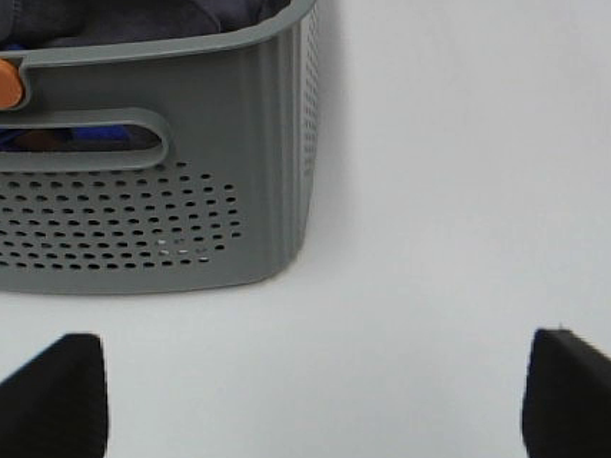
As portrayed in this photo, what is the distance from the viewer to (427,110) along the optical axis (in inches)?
21.03

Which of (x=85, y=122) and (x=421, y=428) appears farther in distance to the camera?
(x=421, y=428)

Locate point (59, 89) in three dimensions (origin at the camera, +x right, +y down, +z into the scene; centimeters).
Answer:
(-10.2, -5.8, 29.2)

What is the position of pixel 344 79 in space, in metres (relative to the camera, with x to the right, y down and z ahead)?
(0.031, -0.120, 0.560)

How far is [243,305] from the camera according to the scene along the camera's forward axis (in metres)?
0.428

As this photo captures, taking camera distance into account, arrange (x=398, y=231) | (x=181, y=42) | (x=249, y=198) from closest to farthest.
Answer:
(x=181, y=42) → (x=249, y=198) → (x=398, y=231)

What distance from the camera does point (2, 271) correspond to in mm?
412

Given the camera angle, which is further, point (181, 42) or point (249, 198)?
point (249, 198)

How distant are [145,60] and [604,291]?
0.304 metres

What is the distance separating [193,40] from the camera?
0.282 meters

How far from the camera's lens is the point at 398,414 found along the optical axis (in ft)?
1.256

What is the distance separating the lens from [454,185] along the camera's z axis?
485 mm

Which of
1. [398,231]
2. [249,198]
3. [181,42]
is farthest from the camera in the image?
[398,231]

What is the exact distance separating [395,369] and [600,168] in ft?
0.718

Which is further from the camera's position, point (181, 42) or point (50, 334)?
point (50, 334)

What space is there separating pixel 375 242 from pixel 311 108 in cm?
9.8

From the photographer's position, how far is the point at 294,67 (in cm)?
32.2

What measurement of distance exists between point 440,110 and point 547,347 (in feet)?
1.446

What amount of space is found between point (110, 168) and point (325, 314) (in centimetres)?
16.0

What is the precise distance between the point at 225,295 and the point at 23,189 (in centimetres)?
13.7

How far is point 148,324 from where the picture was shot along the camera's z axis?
42.2 centimetres

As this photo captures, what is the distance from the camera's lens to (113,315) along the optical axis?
426mm

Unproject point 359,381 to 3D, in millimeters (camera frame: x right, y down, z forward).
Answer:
(30, 84, 395)
